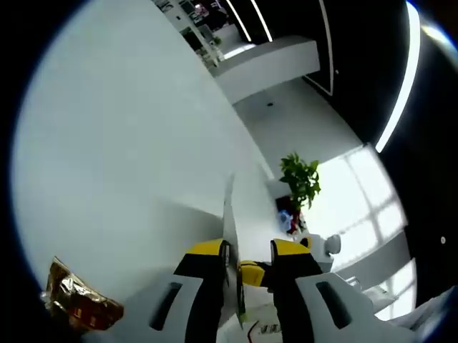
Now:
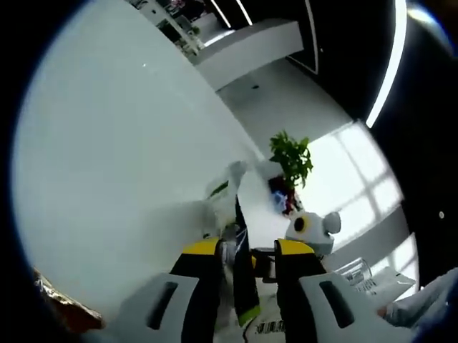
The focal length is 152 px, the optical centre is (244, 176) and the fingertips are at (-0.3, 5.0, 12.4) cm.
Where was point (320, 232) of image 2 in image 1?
[321, 252]
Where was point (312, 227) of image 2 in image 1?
[314, 247]
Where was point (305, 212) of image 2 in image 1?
[308, 233]
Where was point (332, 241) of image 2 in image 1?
[331, 261]
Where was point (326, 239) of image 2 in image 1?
[326, 259]
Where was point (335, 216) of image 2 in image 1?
[336, 238]
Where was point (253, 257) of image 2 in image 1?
[258, 267]
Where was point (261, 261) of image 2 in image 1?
[267, 273]
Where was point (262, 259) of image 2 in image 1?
[266, 269]
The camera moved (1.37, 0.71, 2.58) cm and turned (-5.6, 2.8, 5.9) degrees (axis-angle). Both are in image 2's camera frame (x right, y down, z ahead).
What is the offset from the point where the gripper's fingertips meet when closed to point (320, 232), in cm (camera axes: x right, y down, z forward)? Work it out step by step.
Same point in image 1: (321, 252)
Lens distortion: too large to triangulate
Estimated depth: about 19.1 cm
Right of the camera: about 11.0 cm
Down from the camera: about 8.2 cm
From the fingertips = (right, down, depth) - fingertips = (11.0, 8.2, 19.1) - (-0.3, 5.0, 12.4) = (11.3, 3.2, 6.7) cm
Would the fingertips close on that exact spot? no
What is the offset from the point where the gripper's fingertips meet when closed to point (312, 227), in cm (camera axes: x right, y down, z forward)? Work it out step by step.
Same point in image 1: (314, 247)
Lens distortion: too large to triangulate
Estimated depth: about 19.6 cm
Right of the camera: about 9.9 cm
Down from the camera: about 7.4 cm
From the fingertips = (right, down, depth) - fingertips = (9.9, 7.4, 19.6) - (-0.3, 5.0, 12.4) = (10.2, 2.4, 7.2) cm
Would the fingertips close on that exact spot? no
